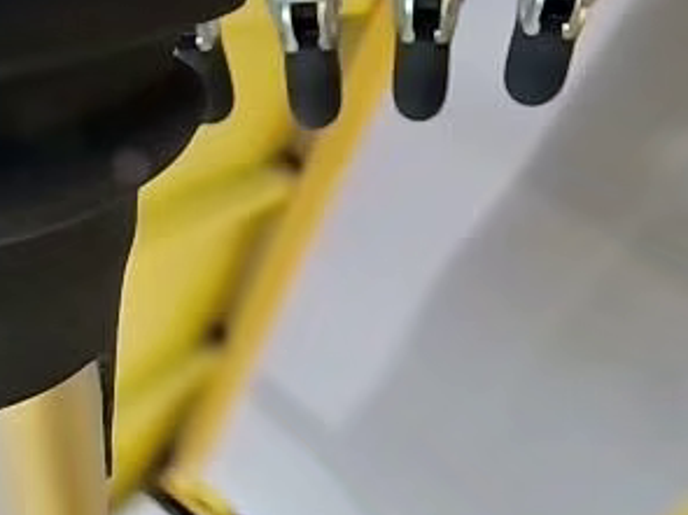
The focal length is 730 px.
From where the picture was taken, point (183, 82) is about 6.8 centimetres away.
Depth comparison of point (59, 3) and point (106, 264): the farther is point (106, 264).
From the viewpoint of this photo, point (136, 168) is 6.3 centimetres away.
The camera sees point (525, 36) at a depth of 16.1 centimetres.
Along the camera's viewing axis, point (10, 339) is 6.9 centimetres out.
In this image, the depth of point (157, 38) is roughly 6.0 centimetres.
